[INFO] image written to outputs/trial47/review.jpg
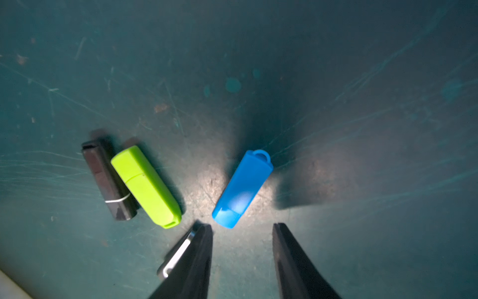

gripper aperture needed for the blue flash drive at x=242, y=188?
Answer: 1.7 cm
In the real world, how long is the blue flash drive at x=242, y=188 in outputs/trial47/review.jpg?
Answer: 5.4 cm
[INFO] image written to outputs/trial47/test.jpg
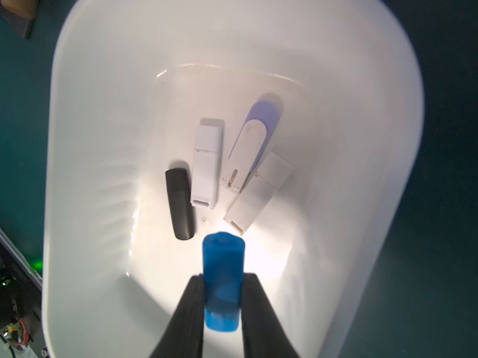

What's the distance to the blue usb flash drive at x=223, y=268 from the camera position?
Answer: 8.3 cm
